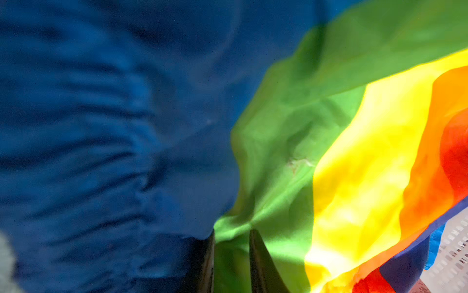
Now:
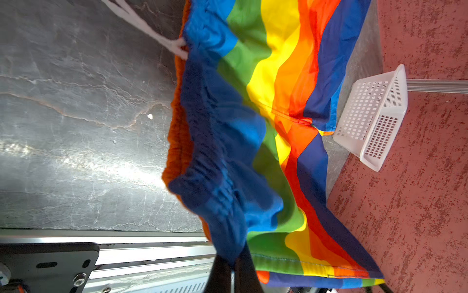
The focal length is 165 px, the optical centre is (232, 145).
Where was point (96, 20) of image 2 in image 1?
out of view
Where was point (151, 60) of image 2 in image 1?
out of view
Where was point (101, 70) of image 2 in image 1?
out of view
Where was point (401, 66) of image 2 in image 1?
out of view
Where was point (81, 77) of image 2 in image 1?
out of view
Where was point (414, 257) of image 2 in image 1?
out of view
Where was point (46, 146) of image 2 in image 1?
out of view
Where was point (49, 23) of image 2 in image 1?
out of view
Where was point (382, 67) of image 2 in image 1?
out of view
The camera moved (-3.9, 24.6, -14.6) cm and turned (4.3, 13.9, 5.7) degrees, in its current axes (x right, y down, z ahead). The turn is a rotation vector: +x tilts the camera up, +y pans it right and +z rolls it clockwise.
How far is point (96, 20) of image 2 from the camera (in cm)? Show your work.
Same point in image 1: out of view, so can't triangulate
Estimated depth ≈ 15.7 cm
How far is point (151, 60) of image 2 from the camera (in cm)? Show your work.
Same point in image 1: out of view, so can't triangulate
Estimated depth ≈ 19.2 cm
